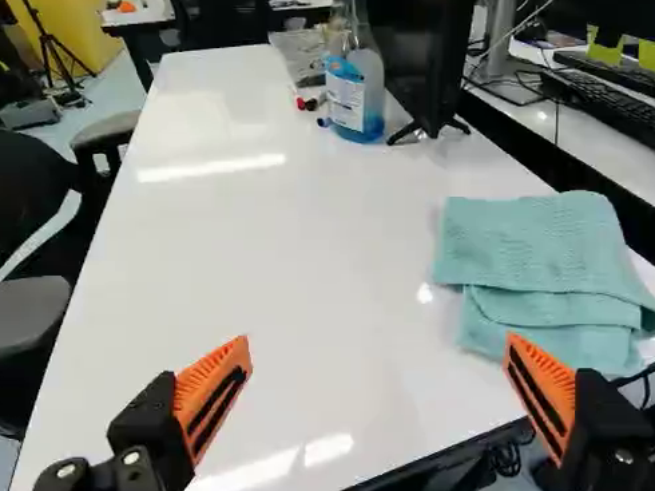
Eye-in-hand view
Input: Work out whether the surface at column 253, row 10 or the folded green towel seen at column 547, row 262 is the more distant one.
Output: That would be the surface at column 253, row 10.
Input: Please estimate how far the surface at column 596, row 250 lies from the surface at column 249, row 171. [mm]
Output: Close to 442 mm.
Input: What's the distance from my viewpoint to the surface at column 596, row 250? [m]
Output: That's 0.263 m.
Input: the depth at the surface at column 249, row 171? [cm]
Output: Approximately 49.9 cm.
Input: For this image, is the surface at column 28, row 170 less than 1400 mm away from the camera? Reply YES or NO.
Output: YES
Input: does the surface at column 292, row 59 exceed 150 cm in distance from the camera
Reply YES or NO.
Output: NO
